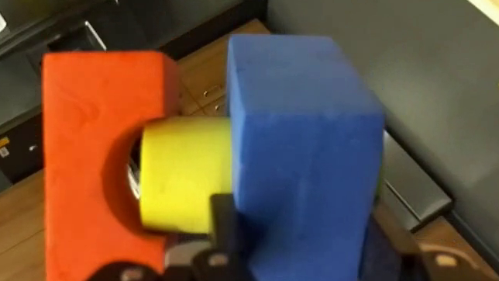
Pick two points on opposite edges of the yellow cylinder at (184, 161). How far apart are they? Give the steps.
Real span ≈ 3.5 cm
Opposite edges: (184, 116), (184, 232)
Span in the image = 232 − 116 = 116 px
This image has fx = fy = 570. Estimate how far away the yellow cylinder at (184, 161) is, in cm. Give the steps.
Distance = focal length × real span ÷ span in the image = 570 × 3.5 ÷ 116 = 17.2 cm
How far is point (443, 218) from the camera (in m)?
2.694
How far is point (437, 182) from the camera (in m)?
2.566
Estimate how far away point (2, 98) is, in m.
2.543
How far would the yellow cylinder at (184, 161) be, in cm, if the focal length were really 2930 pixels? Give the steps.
Distance = focal length × real span ÷ span in the image = 2930 × 3.5 ÷ 116 = 88.4 cm
